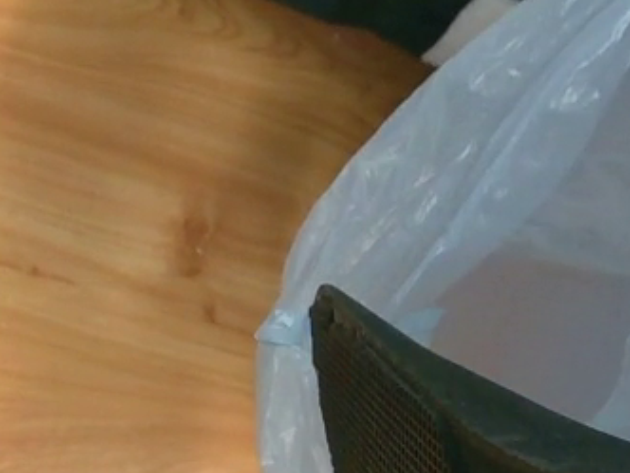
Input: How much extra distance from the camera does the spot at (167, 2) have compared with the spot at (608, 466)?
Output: 269 millimeters.
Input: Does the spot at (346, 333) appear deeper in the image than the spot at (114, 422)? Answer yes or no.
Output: No.
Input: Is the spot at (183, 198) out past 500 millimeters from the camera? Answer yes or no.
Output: No.
